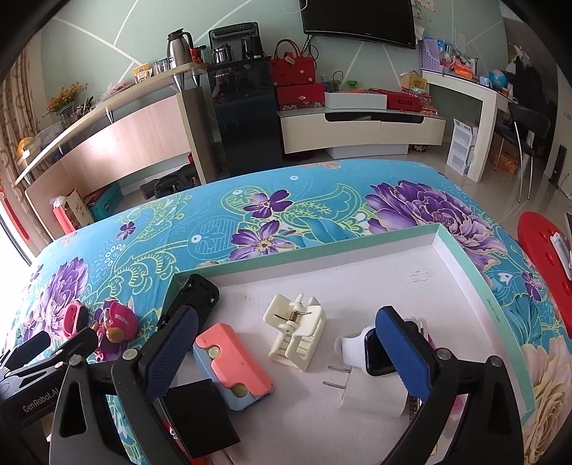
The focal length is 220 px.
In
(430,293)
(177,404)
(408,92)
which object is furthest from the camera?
(408,92)

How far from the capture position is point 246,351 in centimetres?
14.6

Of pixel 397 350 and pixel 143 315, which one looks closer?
pixel 397 350

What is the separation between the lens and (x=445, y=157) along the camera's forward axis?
1.360 m

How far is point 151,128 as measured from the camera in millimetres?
1021

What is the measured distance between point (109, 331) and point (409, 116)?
1736 millimetres

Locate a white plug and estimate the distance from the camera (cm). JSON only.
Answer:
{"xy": [367, 383], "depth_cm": 10.9}

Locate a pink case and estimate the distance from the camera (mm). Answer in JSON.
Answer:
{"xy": [232, 360], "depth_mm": 139}

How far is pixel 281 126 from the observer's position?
1.089m

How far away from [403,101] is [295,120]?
85.2cm

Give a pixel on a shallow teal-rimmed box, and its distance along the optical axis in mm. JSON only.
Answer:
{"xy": [464, 257], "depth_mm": 163}

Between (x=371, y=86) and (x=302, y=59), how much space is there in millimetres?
622

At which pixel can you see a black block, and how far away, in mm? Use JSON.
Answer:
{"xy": [201, 411], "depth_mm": 102}

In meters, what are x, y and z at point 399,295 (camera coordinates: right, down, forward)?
(0.105, 0.045, 0.178)

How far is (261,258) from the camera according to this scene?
0.647ft

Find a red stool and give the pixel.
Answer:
(544, 257)

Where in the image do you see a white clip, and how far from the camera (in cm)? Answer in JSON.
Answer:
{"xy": [294, 330], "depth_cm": 13.3}

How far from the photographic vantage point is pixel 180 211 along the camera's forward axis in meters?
0.314

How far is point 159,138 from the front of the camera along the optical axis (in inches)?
42.72

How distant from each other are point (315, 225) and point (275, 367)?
0.168 m

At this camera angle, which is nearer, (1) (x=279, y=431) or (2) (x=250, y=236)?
(1) (x=279, y=431)

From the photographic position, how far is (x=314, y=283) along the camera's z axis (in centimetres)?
20.2

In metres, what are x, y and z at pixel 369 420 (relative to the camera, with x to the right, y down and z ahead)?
(0.059, 0.122, 0.109)
